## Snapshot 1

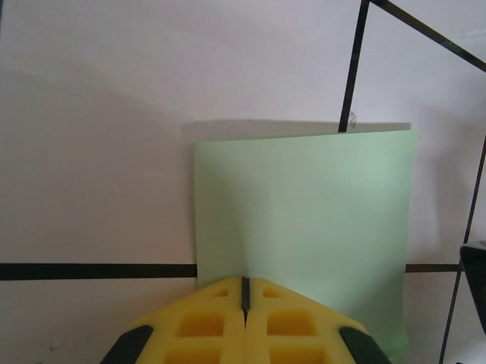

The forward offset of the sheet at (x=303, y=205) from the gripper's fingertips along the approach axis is 19mm.
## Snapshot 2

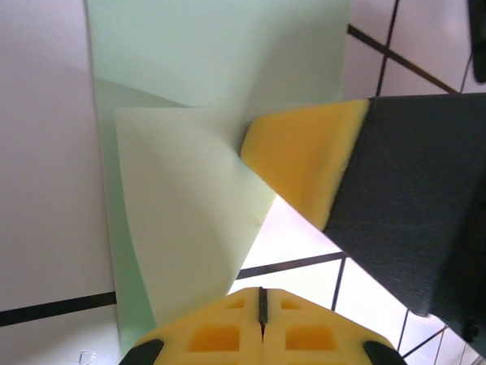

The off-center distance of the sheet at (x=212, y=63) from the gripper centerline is 15mm to the left.
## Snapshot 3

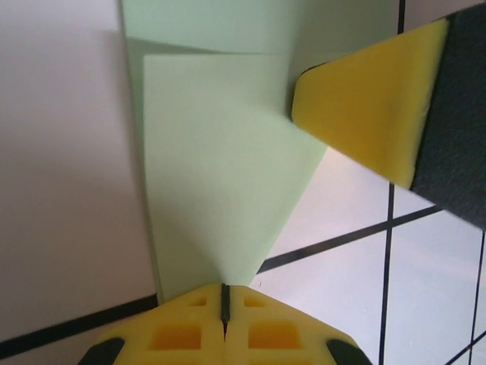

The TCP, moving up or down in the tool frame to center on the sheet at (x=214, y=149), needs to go 41mm up.
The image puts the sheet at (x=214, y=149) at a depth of 88mm.
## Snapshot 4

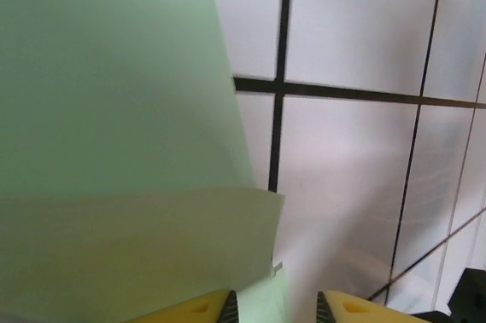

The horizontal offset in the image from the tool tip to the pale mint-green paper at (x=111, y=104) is 31mm to the left.
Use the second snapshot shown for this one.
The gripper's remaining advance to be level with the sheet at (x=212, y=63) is 33mm.
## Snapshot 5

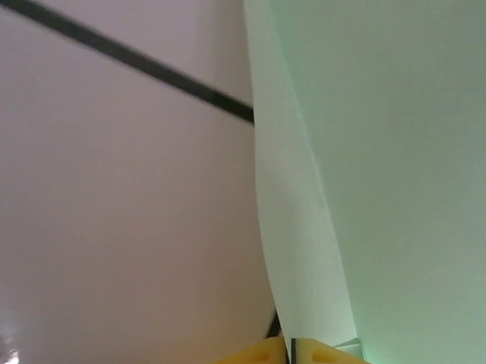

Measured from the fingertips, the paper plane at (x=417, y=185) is 63mm away.
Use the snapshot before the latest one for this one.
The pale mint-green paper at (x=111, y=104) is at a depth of 62mm.
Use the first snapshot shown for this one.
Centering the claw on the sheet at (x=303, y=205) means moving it 20mm to the right and 20mm up.
